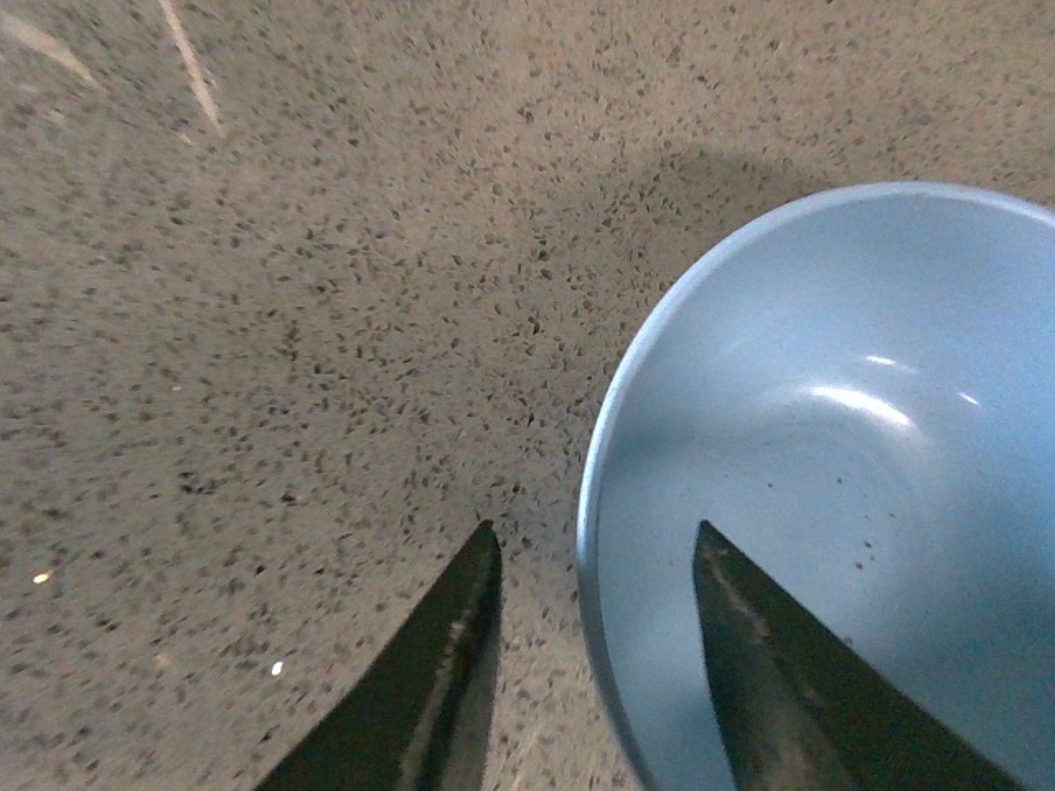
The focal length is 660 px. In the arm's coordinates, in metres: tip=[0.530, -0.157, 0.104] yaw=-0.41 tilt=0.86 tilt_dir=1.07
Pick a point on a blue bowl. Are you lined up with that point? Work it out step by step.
Blue bowl: at (826, 478)
Where the gripper would land if lowered vertically: (584, 544)
Gap right in the image ~ 0.068 m
Gap up in the image ~ 0.023 m
Image right, in the arm's axes = (cos(yaw), sin(yaw)) = (cos(-0.41), sin(-0.41)) = (0.917, -0.399)
Image up, in the arm's axes = (-sin(yaw), cos(yaw)) = (0.399, 0.917)
Move = gap right * image right + gap up * image up = 0.068 * (0.917, -0.399) + 0.023 * (0.399, 0.917) = (0.072, -0.006) m
Goal = tip + move = (0.530, -0.157) + (0.072, -0.006) = (0.602, -0.163) m
Length of the move = sqrt(0.072**2 + (-0.006)**2) = 0.072 m
Lined up (within 0.02 m)? 0.072 >= 0.02, so no
